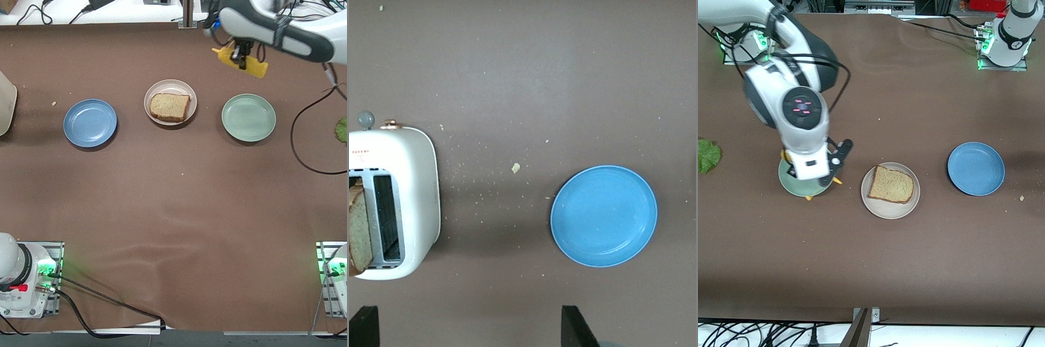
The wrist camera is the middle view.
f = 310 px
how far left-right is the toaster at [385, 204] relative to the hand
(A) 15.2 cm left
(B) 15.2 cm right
(A) 15.2 cm left
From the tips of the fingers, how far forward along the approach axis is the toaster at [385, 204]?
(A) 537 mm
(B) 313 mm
(B) 313 mm
